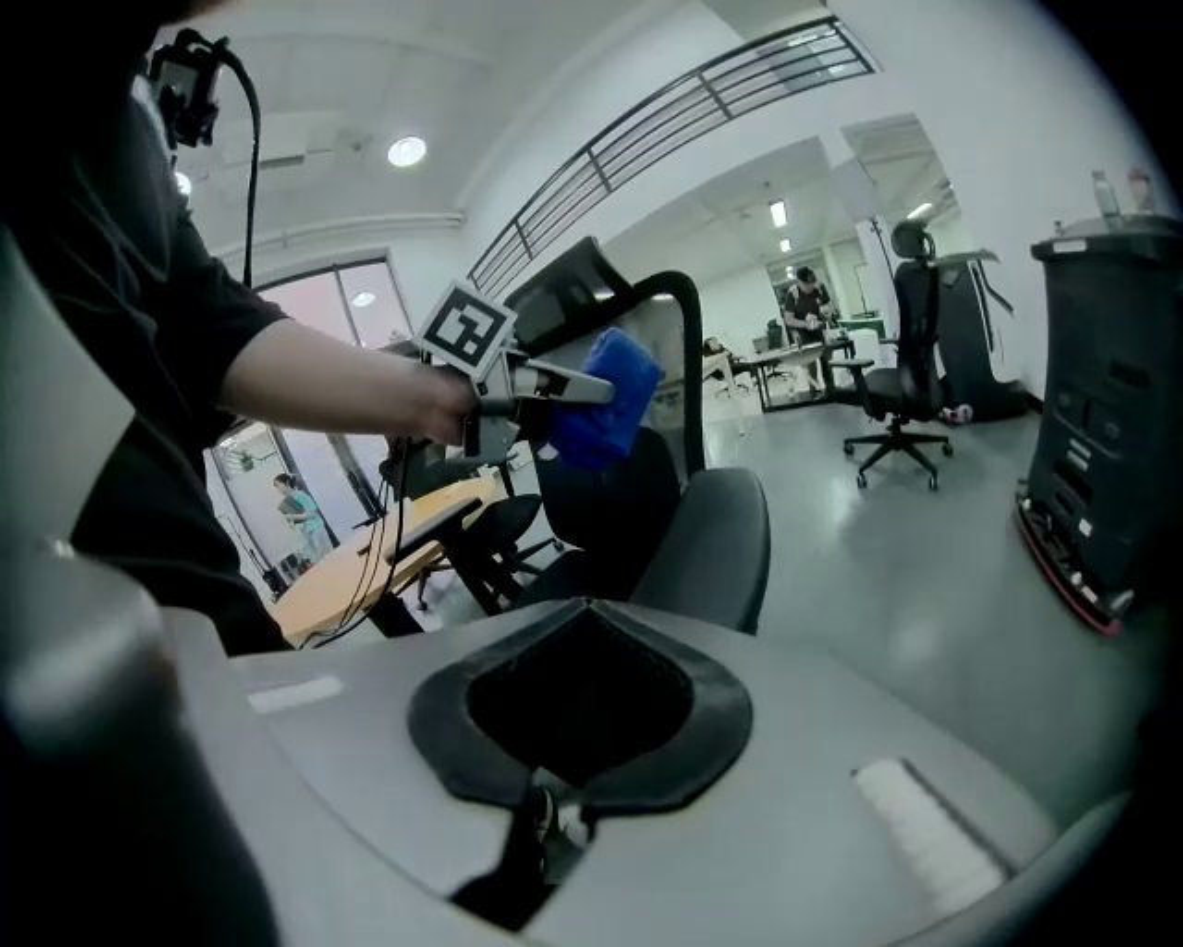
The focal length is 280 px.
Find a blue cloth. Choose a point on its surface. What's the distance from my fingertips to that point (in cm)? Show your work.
Where the fingertips would meet: at (575, 593), depth ≈ 10.7 cm
Blue cloth: at (599, 413), depth ≈ 28.9 cm
Forward = object depth - fingertip depth = 28.9 - 10.7 = 18.2 cm
Right of the fingertips ≈ 1.4 cm
Down from the fingertips ≈ -10.4 cm
Straight-line distance = sqrt(forward^2 + right^2 + down^2) = sqrt(18.2^2 + 1.4^2 + (-10.4)^2) = 21.0 cm
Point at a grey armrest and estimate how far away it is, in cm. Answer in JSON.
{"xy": [712, 535], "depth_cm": 19.3}
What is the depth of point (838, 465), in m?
1.361
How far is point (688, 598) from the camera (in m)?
0.149
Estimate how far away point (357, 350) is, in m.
0.176
